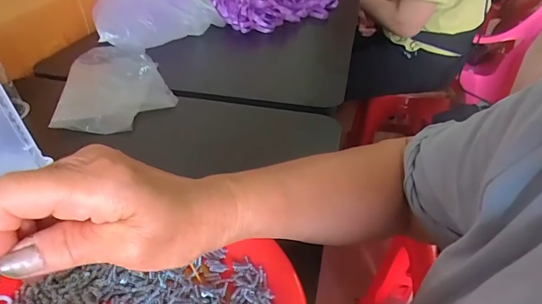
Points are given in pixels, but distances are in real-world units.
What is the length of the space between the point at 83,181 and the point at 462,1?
1.228 m

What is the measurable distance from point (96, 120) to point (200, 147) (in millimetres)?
185

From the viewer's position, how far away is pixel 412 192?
0.327 m

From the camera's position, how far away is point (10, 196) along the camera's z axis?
17.7 cm

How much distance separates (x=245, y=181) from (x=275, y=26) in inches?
23.40

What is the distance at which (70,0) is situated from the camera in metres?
0.702

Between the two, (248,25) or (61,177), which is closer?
(61,177)

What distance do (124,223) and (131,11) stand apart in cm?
55.3

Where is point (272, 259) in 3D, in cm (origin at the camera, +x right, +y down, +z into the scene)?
(0.1, 8.3, 30.0)

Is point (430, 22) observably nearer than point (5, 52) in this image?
No

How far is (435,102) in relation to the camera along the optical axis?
1.293 meters

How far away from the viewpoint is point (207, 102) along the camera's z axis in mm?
549

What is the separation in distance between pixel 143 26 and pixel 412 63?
828 mm

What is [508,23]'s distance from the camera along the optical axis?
4.941 feet

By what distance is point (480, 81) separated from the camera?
175.0 cm

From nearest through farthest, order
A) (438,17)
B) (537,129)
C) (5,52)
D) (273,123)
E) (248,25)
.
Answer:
(537,129)
(273,123)
(5,52)
(248,25)
(438,17)

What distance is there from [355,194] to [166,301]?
0.540ft

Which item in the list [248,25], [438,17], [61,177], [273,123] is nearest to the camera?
[61,177]

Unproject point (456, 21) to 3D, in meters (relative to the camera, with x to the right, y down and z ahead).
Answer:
(0.567, -0.399, 1.185)

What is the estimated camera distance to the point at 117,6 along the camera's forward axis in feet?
2.092

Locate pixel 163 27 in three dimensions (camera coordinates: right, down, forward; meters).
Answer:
(-0.182, -0.211, 0.655)

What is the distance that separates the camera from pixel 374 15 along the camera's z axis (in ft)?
3.912

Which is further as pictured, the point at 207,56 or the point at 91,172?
the point at 207,56
